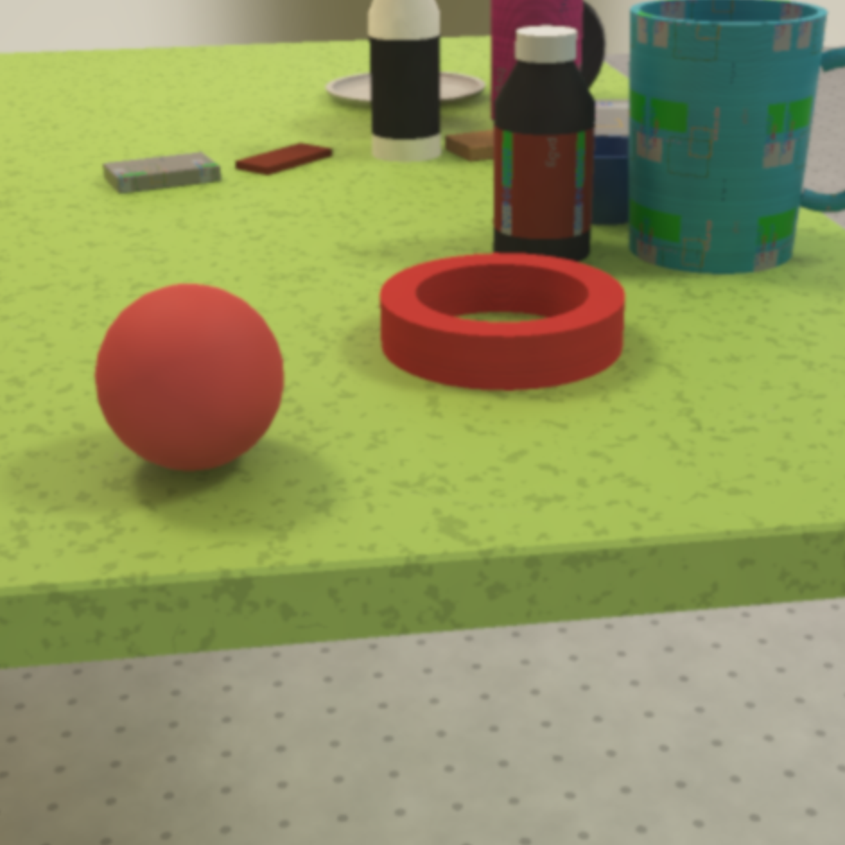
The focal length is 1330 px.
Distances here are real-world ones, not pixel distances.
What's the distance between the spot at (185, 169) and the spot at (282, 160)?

roughly 2.7 inches

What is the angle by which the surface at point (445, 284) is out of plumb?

roughly 0°

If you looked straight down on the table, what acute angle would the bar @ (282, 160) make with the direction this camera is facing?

roughly 39°

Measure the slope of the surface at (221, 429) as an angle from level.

roughly 77°

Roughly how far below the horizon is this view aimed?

roughly 25°

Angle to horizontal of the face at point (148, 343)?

roughly 49°

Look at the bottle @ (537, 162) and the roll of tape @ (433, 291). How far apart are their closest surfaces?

roughly 2.1 inches

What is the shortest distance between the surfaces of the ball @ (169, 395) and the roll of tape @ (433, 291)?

roughly 3.0 inches

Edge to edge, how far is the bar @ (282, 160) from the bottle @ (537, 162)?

roughly 8.1 inches

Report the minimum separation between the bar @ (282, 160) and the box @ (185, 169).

roughly 0.7 inches

